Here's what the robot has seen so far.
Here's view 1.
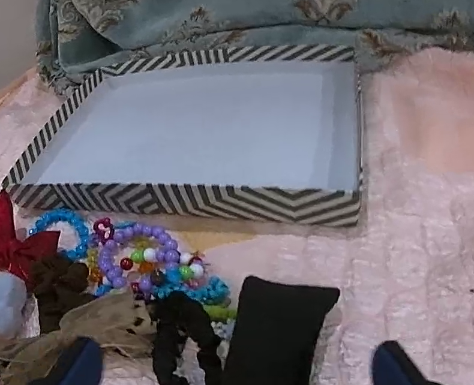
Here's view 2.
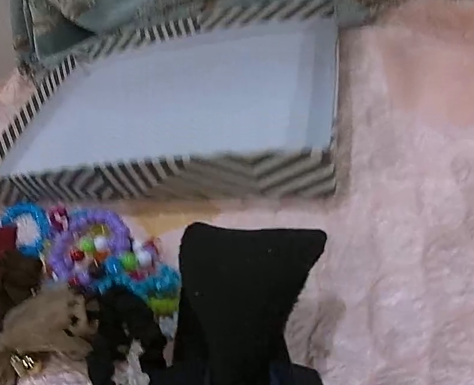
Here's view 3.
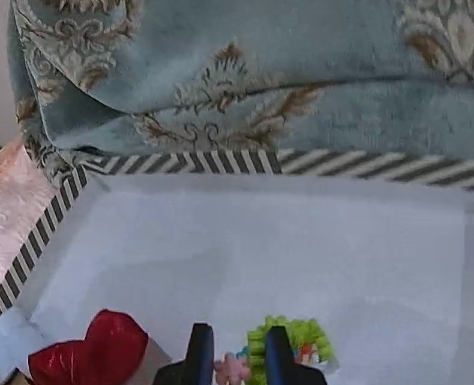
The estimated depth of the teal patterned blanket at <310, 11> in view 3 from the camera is 22.0 cm.
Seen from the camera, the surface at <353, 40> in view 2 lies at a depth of 31.8 cm.
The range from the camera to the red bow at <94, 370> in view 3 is 16.5 cm.
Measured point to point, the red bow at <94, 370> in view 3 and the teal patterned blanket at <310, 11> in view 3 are 25.2 cm apart.
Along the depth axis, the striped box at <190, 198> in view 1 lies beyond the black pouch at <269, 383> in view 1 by 11.2 cm.
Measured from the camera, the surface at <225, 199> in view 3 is 24.2 cm away.
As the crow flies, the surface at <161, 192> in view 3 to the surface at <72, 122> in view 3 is 17.8 cm.
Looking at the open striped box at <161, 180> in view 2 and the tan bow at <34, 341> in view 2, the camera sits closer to the tan bow.
